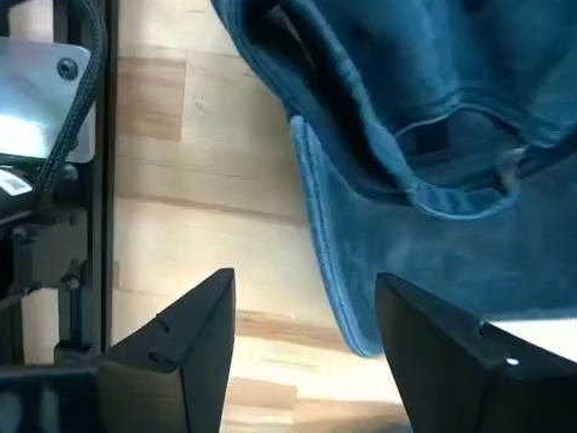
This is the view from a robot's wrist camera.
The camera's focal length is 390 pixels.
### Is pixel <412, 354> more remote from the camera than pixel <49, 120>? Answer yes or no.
No.

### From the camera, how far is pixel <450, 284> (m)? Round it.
Pixel <450, 284> sits about 0.20 m away.

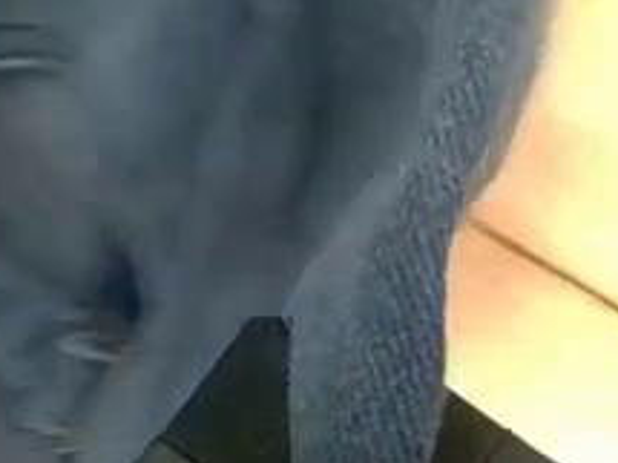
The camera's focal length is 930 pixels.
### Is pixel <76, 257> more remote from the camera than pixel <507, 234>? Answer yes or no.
Yes.

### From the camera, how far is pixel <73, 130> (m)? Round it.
Pixel <73, 130> sits about 0.18 m away.

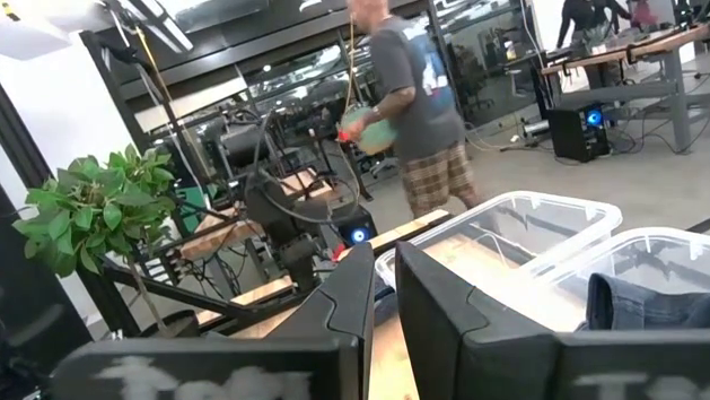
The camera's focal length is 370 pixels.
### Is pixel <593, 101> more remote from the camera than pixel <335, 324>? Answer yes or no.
Yes.

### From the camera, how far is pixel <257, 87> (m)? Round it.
Pixel <257, 87> sits about 4.81 m away.

